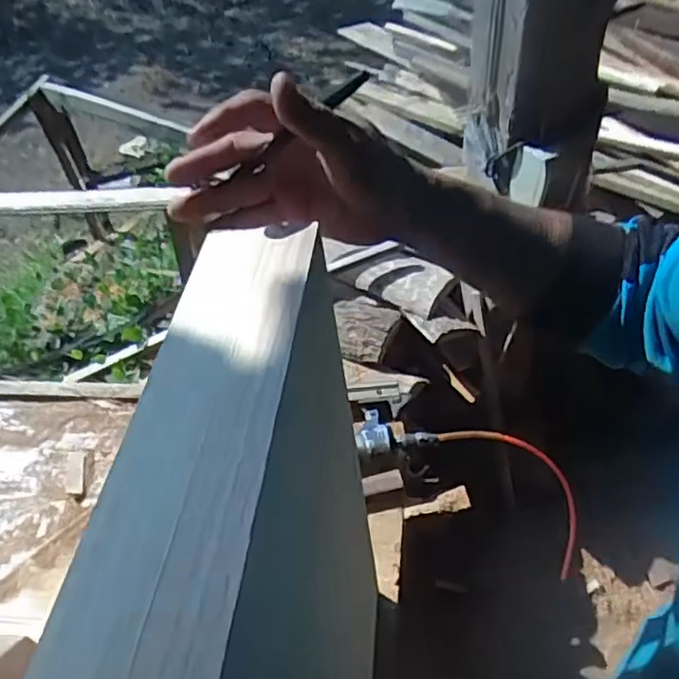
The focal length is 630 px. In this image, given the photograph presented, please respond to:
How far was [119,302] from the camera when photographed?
152.0 centimetres

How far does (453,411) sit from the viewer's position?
1285 millimetres

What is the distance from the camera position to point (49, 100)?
167.7 centimetres

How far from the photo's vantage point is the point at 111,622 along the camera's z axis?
0.24 metres

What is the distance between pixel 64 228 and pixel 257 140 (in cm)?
212.5

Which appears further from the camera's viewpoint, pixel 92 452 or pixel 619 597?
pixel 619 597

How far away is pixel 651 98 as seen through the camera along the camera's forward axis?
1.50 meters

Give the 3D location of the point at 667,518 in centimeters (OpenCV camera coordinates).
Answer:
(69.4, 37.9, 134.1)

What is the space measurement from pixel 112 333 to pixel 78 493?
0.65m

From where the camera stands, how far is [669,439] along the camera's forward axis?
1.34 m

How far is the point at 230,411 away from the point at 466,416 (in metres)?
1.05

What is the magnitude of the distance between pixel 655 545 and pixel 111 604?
1.37 metres

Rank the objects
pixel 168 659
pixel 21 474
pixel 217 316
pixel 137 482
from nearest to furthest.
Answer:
pixel 168 659
pixel 137 482
pixel 217 316
pixel 21 474

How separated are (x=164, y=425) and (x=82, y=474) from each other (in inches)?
26.09

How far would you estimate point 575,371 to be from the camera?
4.284 ft

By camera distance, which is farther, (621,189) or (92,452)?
(621,189)

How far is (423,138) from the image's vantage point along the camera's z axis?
1.54 metres

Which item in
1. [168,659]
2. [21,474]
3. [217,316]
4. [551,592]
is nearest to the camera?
[168,659]

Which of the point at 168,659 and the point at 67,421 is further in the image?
the point at 67,421

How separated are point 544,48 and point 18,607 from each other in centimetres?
99.9

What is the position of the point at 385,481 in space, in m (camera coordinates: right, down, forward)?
(0.058, 0.180, 0.802)

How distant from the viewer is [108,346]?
4.676ft

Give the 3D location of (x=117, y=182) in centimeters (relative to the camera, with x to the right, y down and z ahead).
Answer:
(-71.1, -50.2, 202.4)
